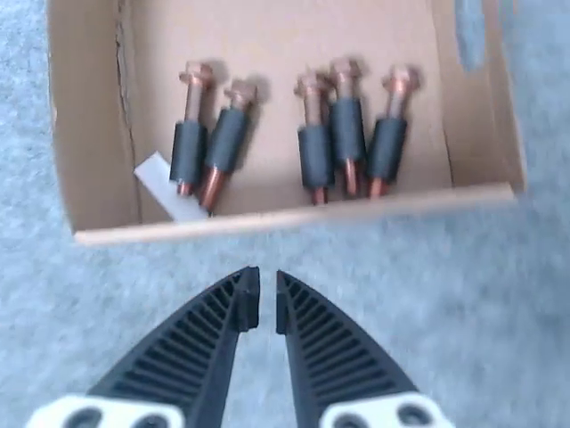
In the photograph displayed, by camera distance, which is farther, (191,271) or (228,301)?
(191,271)

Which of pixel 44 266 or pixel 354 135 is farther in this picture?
pixel 44 266

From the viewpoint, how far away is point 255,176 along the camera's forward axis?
0.769 feet

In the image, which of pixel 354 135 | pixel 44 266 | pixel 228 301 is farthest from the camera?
pixel 44 266

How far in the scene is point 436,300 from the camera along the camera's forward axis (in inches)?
8.91

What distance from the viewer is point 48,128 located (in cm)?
24.6

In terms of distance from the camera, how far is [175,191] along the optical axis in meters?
0.236

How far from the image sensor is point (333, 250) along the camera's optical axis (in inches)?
9.11

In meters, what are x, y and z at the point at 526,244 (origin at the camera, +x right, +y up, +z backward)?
(0.130, -0.017, -0.224)

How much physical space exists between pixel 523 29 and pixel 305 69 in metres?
0.127

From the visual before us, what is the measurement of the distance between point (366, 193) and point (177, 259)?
117mm

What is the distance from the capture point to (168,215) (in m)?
0.237

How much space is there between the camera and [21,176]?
246 mm

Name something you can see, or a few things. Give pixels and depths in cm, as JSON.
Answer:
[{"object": "white slip", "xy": [165, 184], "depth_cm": 23.6}, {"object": "grey felt", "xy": [445, 294], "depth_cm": 22.6}, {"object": "cardboard box", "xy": [294, 221], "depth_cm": 16.6}]

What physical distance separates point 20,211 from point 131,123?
0.286 ft

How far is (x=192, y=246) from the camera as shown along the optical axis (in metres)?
0.237

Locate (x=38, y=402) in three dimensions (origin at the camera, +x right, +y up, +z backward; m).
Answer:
(-0.152, -0.113, -0.239)

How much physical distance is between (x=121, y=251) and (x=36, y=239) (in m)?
0.053
